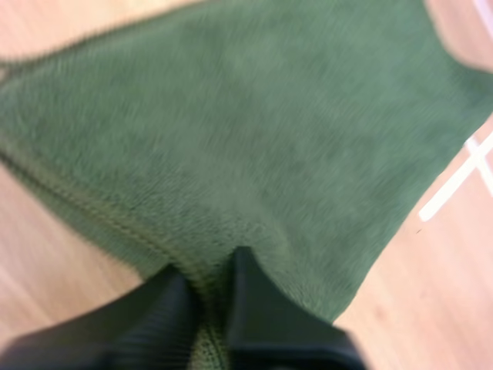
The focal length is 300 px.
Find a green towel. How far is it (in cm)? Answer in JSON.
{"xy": [283, 127], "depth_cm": 18.4}
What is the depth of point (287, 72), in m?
0.195
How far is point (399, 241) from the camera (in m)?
0.229
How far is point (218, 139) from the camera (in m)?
0.163
